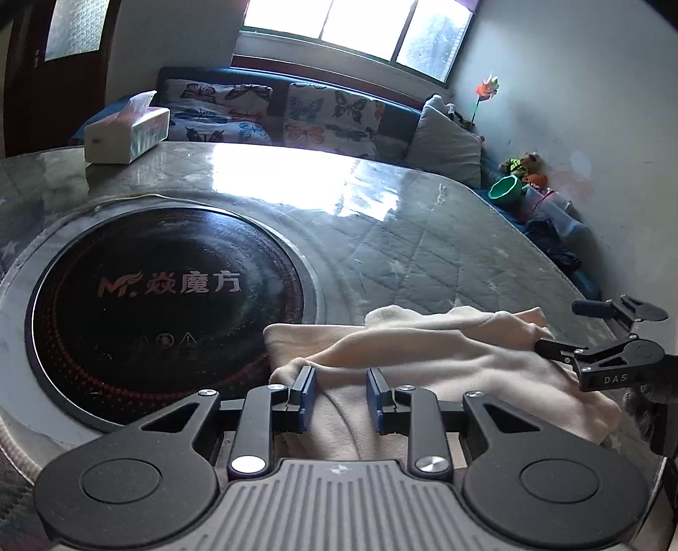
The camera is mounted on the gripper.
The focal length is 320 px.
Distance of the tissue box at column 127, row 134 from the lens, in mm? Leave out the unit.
282
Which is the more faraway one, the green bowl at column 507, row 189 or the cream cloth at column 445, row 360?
green bowl
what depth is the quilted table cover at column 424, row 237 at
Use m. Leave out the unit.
0.370
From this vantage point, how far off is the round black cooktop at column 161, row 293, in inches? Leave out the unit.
7.7
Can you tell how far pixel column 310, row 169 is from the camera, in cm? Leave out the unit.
43.7
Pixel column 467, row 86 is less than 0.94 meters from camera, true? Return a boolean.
false
